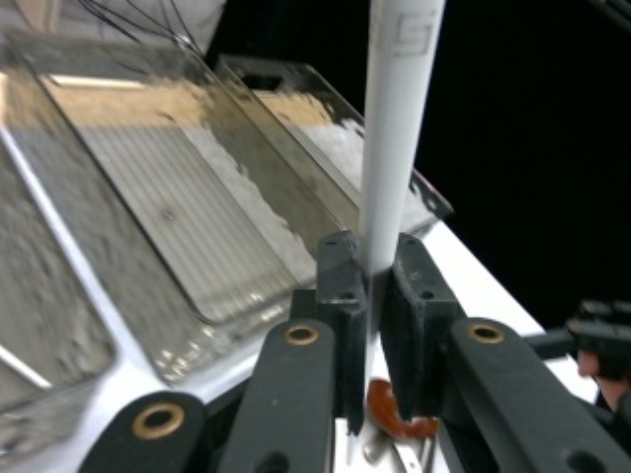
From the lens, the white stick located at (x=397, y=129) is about 2.6in away.
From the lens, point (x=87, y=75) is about 14.3in away.
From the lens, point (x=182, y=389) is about 10.8in away.
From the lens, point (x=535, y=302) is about 44.6in away.
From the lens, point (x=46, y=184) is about 12.2in away.
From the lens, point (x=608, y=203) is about 38.7in away.
